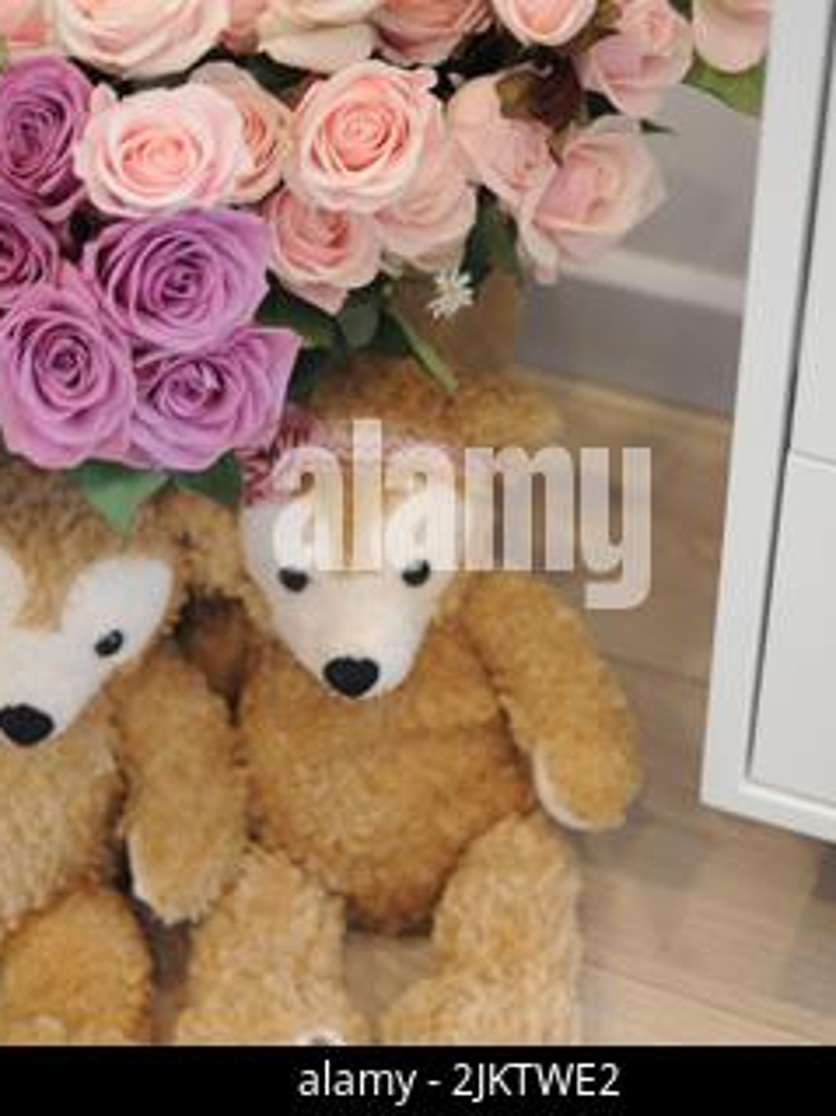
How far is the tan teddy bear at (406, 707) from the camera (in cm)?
119.7
